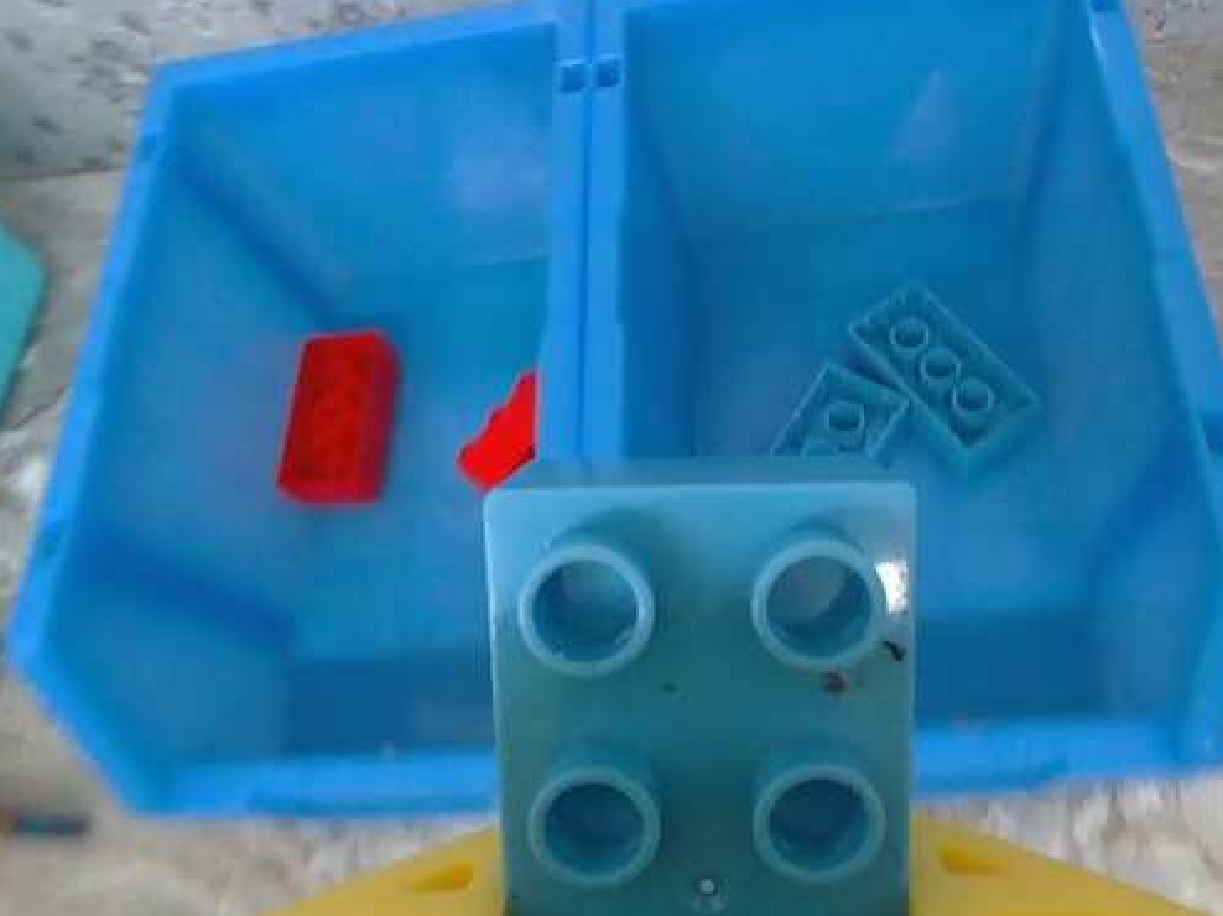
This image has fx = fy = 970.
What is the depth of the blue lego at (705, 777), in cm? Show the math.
Actual size ~ 3.0 cm
Opposite edges: (501, 777), (907, 777)
Size in pixels = 907 - 501 = 406 px
Distance = focal length * actual size / size in pixels = 970 * 3.0 / 406 = 7.2 cm
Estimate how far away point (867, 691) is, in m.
0.072
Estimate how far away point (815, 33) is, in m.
0.303
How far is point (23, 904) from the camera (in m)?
0.336
